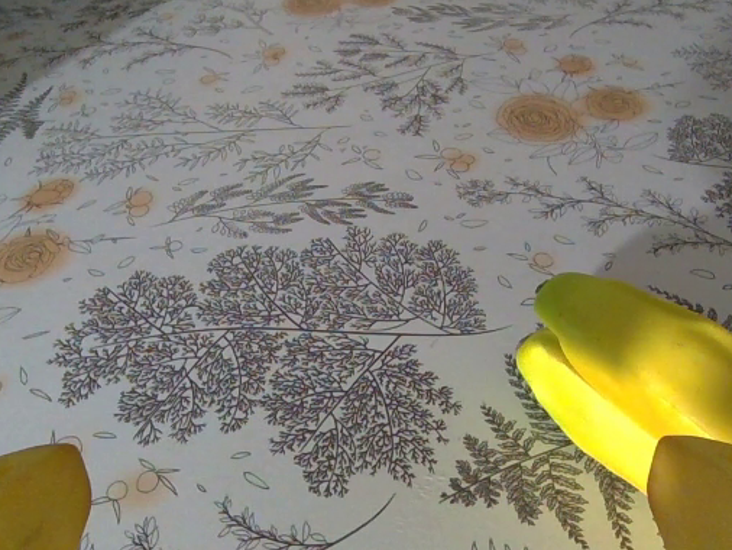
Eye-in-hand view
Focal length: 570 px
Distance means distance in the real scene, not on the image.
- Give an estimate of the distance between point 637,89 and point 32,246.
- 302 mm
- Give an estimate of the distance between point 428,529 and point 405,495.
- 11 mm
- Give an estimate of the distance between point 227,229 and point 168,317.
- 47 mm
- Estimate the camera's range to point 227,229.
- 239 mm
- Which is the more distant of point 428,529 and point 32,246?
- Point 32,246
